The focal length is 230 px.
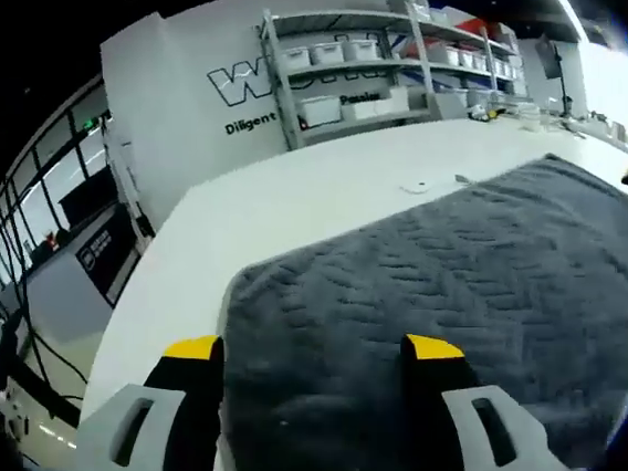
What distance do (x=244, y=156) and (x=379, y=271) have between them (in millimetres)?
2408

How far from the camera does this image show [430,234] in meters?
0.21

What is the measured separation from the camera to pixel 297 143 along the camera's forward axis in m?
1.87

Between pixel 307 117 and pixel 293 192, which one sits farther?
pixel 307 117

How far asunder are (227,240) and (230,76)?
239.6 centimetres

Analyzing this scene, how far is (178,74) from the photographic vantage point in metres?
1.65

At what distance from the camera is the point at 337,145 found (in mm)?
730

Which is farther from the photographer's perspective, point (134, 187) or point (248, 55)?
point (248, 55)

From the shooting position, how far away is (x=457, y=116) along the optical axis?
1936 millimetres

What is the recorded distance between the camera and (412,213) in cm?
24.5

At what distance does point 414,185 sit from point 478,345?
274 millimetres

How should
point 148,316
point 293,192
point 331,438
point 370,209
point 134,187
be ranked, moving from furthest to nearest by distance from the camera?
point 134,187 → point 293,192 → point 370,209 → point 148,316 → point 331,438

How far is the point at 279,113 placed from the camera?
223.2cm

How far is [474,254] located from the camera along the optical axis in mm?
169

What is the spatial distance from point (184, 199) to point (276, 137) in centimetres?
193.9

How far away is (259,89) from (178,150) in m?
1.04

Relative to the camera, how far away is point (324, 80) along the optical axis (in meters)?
2.20

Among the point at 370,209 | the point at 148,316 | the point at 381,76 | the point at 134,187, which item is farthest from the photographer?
the point at 381,76

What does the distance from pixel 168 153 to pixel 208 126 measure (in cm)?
48.7

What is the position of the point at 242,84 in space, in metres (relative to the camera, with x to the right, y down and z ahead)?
(-0.731, -1.563, 1.986)

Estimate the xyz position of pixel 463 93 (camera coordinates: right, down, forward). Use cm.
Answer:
(185.1, -175.3, 205.8)

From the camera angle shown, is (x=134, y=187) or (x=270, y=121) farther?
(x=270, y=121)

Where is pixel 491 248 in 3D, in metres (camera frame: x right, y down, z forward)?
(0.161, 0.011, 0.169)
